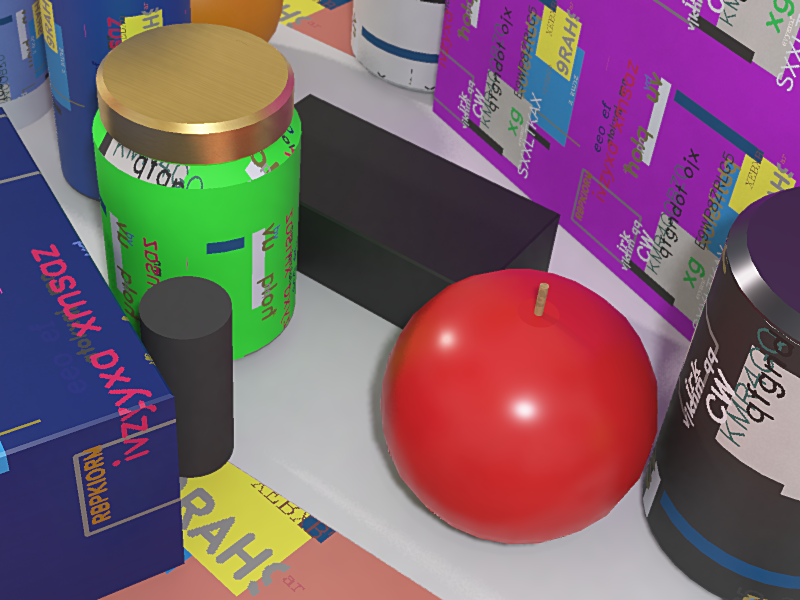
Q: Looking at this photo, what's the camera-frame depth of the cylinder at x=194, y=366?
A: 0.350 metres.
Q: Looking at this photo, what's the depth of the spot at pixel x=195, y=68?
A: 0.371 metres.
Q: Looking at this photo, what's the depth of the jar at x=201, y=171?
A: 0.361 metres.
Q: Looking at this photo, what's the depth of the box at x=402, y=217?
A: 0.433 metres.
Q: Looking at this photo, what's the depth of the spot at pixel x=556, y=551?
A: 0.375 metres.
